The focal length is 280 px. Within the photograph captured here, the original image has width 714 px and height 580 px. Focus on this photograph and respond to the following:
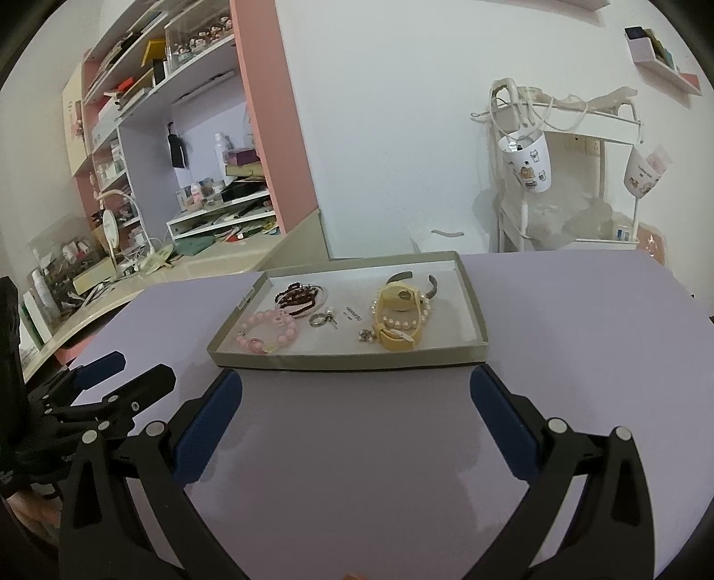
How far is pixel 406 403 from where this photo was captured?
0.699ft

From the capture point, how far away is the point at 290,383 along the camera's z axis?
0.831 ft

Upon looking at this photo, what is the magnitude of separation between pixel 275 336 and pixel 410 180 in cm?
66.3

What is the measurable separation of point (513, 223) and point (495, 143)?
279 mm

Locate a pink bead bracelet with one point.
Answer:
(268, 333)

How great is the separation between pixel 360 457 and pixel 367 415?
0.130ft

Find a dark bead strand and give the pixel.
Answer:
(300, 297)

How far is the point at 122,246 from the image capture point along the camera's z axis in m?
0.856

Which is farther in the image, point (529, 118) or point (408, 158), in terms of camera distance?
point (408, 158)

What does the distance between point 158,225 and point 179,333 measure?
29.41 inches

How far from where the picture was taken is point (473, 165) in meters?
0.708

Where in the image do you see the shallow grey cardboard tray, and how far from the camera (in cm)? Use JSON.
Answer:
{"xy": [348, 357], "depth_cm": 24.1}

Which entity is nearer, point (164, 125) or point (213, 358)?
point (213, 358)

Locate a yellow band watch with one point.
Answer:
(398, 308)

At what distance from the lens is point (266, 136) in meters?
0.579

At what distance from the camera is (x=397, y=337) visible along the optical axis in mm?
255

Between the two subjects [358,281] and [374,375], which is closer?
[374,375]

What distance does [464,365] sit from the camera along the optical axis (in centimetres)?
23.3

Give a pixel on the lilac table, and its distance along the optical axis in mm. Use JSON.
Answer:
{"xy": [357, 446], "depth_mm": 186}

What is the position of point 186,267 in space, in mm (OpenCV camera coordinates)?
(-479, -65, 670)

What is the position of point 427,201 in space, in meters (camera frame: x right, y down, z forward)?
(0.222, -0.275, 0.808)

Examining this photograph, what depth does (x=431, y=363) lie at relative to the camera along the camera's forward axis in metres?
0.234
